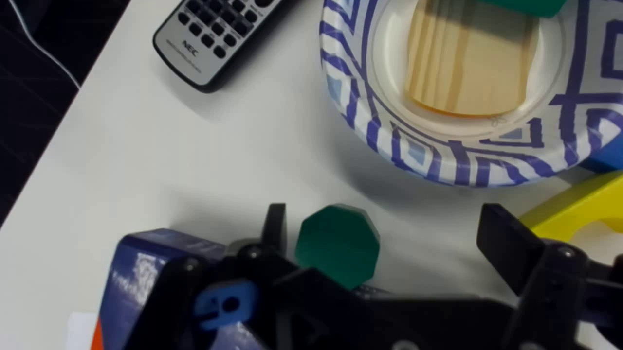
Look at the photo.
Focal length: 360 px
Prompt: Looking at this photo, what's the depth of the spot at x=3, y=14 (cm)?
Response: Somewhere near 119.3 cm.

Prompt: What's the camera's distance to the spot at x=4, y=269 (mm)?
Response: About 240 mm.

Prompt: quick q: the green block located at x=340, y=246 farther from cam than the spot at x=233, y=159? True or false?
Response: false

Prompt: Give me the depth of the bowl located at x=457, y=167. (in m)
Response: Depth: 0.161 m.

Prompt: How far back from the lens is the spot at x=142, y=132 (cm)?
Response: Close to 22.9 cm.

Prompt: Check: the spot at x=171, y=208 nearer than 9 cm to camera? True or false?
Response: false

